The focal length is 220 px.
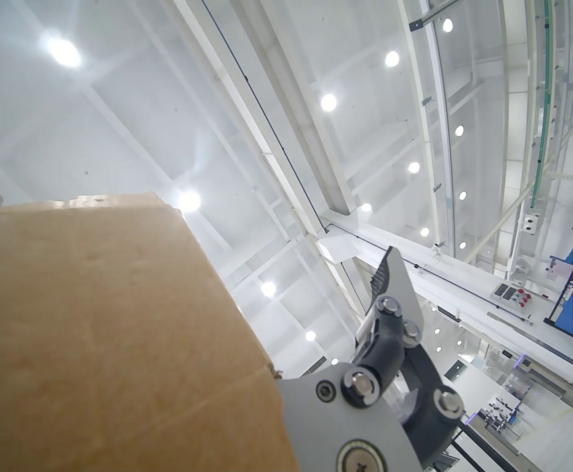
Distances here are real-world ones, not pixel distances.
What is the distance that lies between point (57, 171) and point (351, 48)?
8.183m

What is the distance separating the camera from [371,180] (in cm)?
718.8

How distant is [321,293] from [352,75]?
7.111 meters

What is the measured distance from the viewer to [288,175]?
17.083 ft

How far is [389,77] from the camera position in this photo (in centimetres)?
613.2

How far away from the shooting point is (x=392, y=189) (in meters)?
7.606

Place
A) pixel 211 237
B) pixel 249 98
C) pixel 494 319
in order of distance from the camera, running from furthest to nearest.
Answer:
pixel 211 237
pixel 249 98
pixel 494 319

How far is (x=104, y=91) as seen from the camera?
4683 mm

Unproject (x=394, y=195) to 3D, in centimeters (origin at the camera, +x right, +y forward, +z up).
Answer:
(417.5, 760.9, 167.4)

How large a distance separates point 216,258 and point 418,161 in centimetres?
769.7

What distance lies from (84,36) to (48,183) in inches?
137.61

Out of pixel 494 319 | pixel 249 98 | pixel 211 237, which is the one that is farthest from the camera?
pixel 211 237

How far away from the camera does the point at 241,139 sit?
5954mm

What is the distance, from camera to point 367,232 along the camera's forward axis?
504.0cm

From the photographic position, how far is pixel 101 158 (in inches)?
200.73

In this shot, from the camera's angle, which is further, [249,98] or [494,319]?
[249,98]

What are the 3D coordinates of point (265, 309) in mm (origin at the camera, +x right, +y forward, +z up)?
(-459, 7593, -2387)

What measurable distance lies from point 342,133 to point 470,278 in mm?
4994

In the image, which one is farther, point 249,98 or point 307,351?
point 307,351

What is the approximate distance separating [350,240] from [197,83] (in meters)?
5.521

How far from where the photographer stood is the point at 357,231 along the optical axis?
5225 millimetres

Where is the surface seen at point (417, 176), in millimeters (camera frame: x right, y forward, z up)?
(4957, 7473, 2350)
